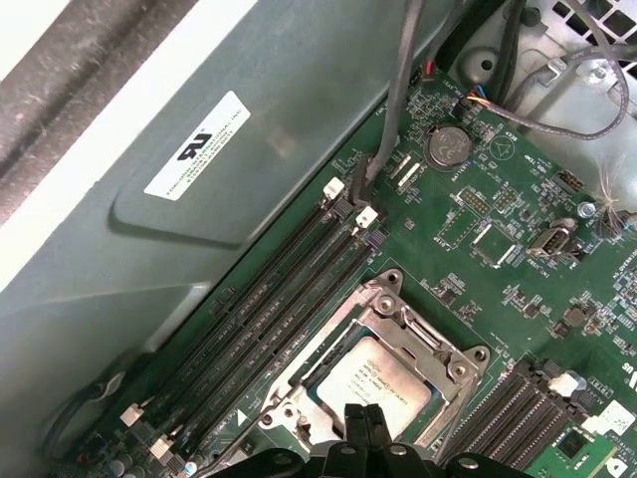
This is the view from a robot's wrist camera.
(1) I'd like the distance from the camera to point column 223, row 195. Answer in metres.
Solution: 0.128 m
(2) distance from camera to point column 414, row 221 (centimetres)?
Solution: 19.6 cm
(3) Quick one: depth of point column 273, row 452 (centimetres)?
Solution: 10.5 cm
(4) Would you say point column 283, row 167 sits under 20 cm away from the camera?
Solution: yep
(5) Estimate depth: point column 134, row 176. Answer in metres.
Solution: 0.080 m
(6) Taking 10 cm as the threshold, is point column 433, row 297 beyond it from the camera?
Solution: yep
